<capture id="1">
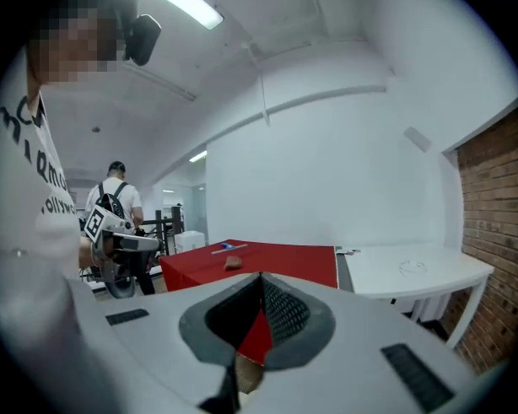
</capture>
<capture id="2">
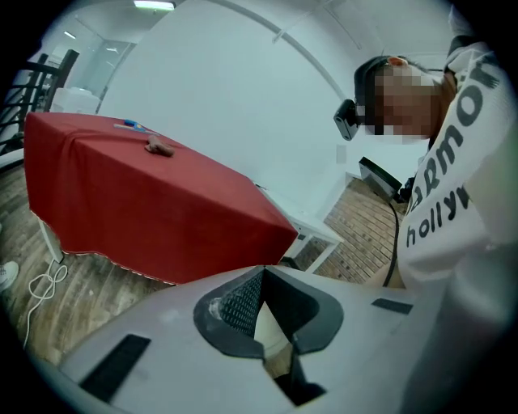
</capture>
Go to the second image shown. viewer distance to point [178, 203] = 0.25 metres
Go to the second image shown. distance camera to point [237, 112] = 0.83 metres
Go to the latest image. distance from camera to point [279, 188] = 1.26 metres
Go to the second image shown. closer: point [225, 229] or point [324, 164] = point [225, 229]
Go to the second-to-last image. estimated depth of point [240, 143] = 1.45 metres
